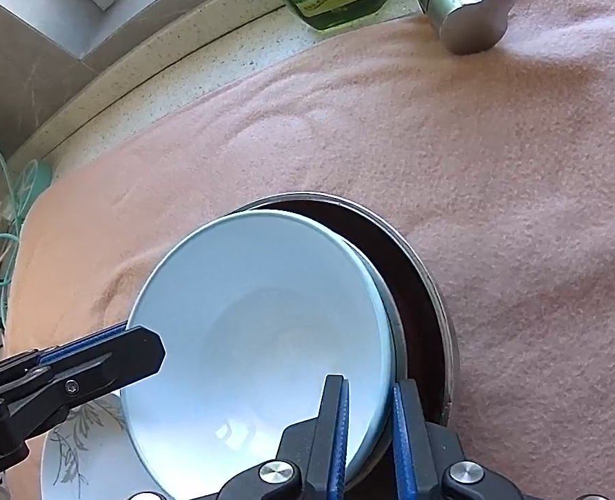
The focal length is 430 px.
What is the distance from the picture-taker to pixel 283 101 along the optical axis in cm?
30.1

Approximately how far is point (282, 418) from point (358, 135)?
17.0 cm

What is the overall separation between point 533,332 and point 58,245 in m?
0.467

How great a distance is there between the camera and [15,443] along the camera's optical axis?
0.104 meters

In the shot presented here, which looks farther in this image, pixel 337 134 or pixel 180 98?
pixel 180 98

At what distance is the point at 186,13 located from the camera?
0.424 m

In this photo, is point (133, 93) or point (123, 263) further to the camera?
point (133, 93)

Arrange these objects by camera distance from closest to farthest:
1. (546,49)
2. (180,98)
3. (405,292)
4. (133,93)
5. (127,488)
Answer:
1. (405,292)
2. (546,49)
3. (127,488)
4. (180,98)
5. (133,93)

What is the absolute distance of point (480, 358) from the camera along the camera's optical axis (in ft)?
0.588

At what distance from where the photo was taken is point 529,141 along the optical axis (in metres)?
0.196

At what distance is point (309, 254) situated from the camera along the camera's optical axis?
0.472 ft

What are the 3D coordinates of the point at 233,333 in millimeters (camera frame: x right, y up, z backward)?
(-31, -34, -171)

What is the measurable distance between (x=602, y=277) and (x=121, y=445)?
0.985 ft

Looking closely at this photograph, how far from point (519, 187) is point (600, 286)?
0.212ft

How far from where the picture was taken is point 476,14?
0.654 feet

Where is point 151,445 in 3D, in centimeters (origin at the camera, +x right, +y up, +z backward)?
(-6.4, -7.4, -14.6)

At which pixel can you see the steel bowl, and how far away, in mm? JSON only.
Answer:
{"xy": [425, 288], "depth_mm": 135}

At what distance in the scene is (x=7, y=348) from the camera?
0.439 meters
